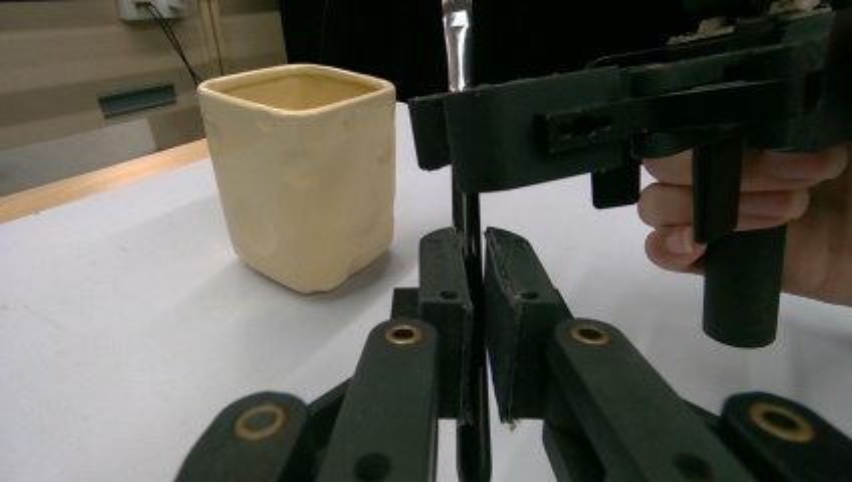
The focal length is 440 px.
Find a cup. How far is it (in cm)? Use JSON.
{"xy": [302, 171], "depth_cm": 20.3}
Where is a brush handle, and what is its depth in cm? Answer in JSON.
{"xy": [463, 205], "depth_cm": 9.6}
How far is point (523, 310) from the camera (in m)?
0.077
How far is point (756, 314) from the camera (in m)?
0.181
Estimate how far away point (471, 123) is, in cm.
9.9
